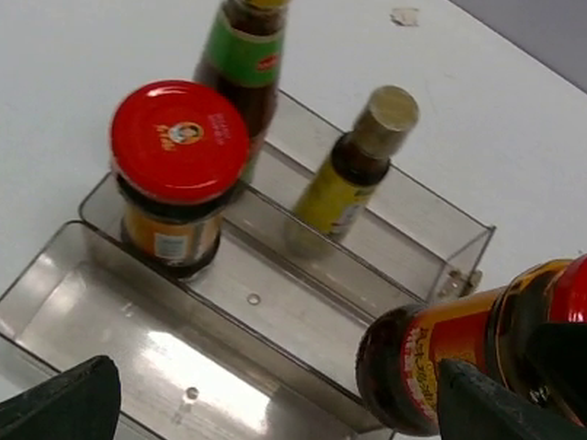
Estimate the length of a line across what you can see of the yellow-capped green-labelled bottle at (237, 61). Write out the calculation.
Physical span ≈ 4.1 cm
Edge pixels: (202, 54), (278, 69)
Apparent span = √((278 - 202)² + (69 - 54)²) = 77 px
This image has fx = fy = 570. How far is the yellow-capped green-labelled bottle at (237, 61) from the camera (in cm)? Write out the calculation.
Distance = focal length × physical span / apparent span = 570 × 4.1 / 77 = 30.4 cm
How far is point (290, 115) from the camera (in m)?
0.412
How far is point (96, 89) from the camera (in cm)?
42.2
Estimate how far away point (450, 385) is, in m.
0.135
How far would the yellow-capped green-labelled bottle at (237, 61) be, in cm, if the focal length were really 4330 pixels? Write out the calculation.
Distance = focal length × physical span / apparent span = 4330 × 4.1 / 77 = 230.6 cm
